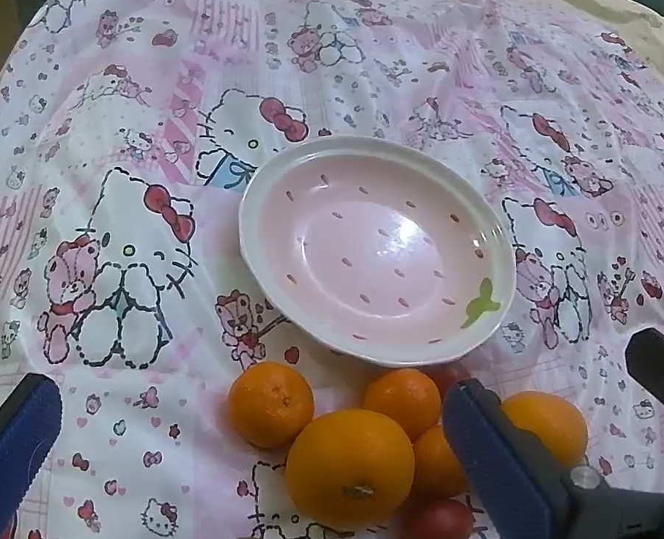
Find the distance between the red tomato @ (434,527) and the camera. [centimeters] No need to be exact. 19 centimeters.
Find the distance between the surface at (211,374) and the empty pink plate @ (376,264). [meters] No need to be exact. 0.14 meters.
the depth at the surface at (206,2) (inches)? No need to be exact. 18 inches.
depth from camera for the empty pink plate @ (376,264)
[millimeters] 320 millimeters.
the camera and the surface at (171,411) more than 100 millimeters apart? Yes.
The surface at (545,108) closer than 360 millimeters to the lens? No.
